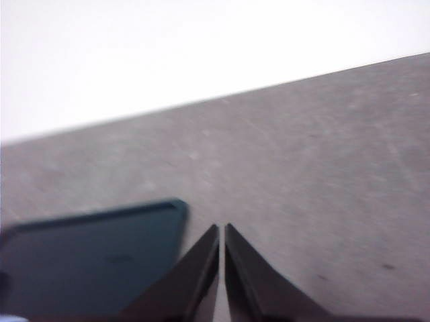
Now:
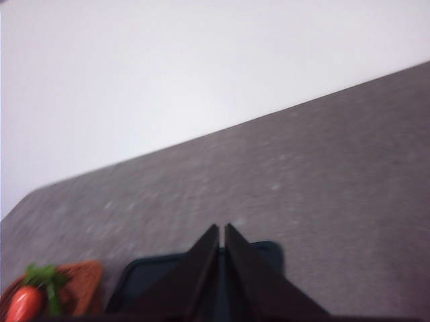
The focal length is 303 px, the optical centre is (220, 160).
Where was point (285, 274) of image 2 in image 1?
[186, 228]
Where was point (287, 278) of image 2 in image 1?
[187, 231]
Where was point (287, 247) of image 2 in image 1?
[194, 204]
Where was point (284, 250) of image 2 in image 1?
[190, 207]
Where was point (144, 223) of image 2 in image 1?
[35, 189]
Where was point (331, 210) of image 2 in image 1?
[246, 173]
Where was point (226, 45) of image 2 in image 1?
[162, 18]
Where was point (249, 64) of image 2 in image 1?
[184, 42]
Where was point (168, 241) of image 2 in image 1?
[59, 204]
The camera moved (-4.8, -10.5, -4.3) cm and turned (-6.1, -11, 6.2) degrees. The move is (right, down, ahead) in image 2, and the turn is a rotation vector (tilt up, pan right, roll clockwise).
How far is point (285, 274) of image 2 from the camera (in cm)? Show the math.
Same point in image 1: (186, 228)
Lens distortion: small
Without the rotation = (186, 228) rotated by (6.1, 11, -6.2) degrees = (250, 195)
Shift in y = 195 - 274 = -79 px
Pixels from centre = 195 - 160 = 35 px
Depth = (focal length * move down - pixels from centre * move ahead) / shift = (303 * (-10.5) - 35 * (-4.3)) / (-79) = (-3181.5 - (-150.5)) / (-79) = -3031 / (-79) = 38.4 cm
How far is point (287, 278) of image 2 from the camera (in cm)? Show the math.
Same point in image 1: (187, 231)
Lens distortion: small
Without the rotation = (187, 231) rotated by (6.1, 11, -6.2) degrees = (251, 198)
Shift in y = 198 - 278 = -80 px
Pixels from centre = 198 - 160 = 38 px
Depth = (focal length * move down - pixels from centre * move ahead) / shift = (303 * (-10.5) - 38 * (-4.3)) / (-80) = (-3181.5 - (-163.4)) / (-80) = -3018.1 / (-80) = 37.7 cm
